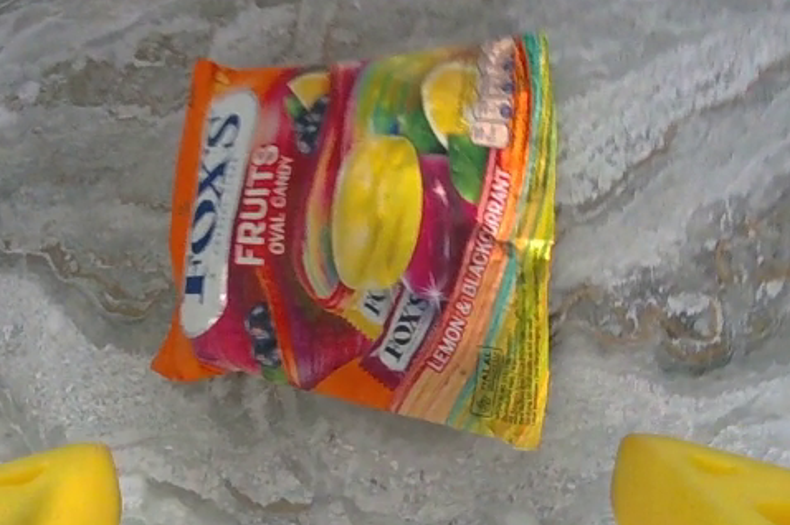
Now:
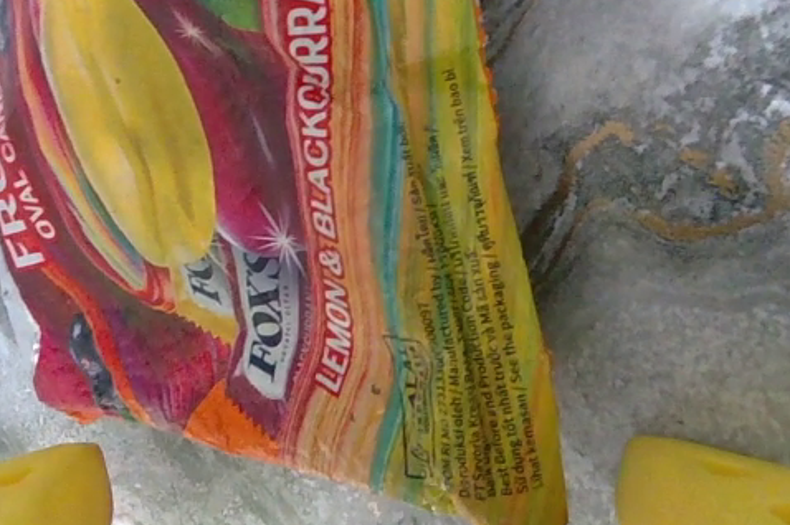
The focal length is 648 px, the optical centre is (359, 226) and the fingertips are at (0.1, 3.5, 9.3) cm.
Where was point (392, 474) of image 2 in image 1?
[463, 412]
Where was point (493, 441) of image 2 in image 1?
[521, 400]
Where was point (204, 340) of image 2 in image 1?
[354, 334]
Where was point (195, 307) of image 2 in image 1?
[358, 315]
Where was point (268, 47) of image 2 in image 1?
[474, 211]
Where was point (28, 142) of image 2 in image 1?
[298, 201]
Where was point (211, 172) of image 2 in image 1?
[412, 251]
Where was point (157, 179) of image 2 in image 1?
[379, 245]
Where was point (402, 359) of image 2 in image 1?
[485, 358]
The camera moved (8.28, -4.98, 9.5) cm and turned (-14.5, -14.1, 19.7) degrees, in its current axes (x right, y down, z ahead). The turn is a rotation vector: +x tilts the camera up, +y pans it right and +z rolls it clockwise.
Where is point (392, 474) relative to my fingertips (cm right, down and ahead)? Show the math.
Match in image 1: (463, 412)
Lens distortion: small
With the camera's turn undone = (463, 412) rotated by (14.5, 14.1, -19.7) degrees = (661, 178)
Disparity in y = 178 - 474 = -296 px
Pixels from centre = 178 - 226 = -48 px
Depth = (focal length * move down - pixels from centre * move ahead) / disparity = (648 * (-4.98) - (-48) * 9.5) / (-296) = (-3227.04 - (-456)) / (-296) = -2771.04 / (-296) = 9.4 cm
Right of the camera = (x - centre x) * depth / focal length = (392 - 359) * 9.4 / 648 = 0.5 cm
Down from the camera = (y - centre y) * depth / focal length = (474 - 226) * 9.4 / 648 = 3.6 cm
From the fingertips = (right, down, depth) - fingertips = (0.5, 3.6, 9.4) - (0.1, 3.5, 9.3) = (0.4, 0.1, 0.1) cm
Between the fingers? yes
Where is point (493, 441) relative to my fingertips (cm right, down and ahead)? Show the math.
Match in image 1: (521, 400)
Lens distortion: small
With the camera's turn undone = (521, 400) rotated by (14.5, 14.1, -19.7) degrees = (723, 145)
Disparity in y = 145 - 441 = -296 px
Pixels from centre = 145 - 226 = -81 px
Depth = (focal length * move down - pixels from centre * move ahead) / disparity = (648 * (-4.98) - (-81) * 9.5) / (-296) = (-3227.04 - (-769.5)) / (-296) = -2457.54 / (-296) = 8.3 cm
Right of the camera = (x - centre x) * depth / focal length = (493 - 359) * 8.3 / 648 = 1.7 cm
Down from the camera = (y - centre y) * depth / focal length = (441 - 226) * 8.3 / 648 = 2.8 cm
From the fingertips = (right, down, depth) - fingertips = (1.7, 2.8, 8.3) - (0.1, 3.5, 9.3) = (1.6, -0.7, -1.0) cm
Between the fingers? maybe
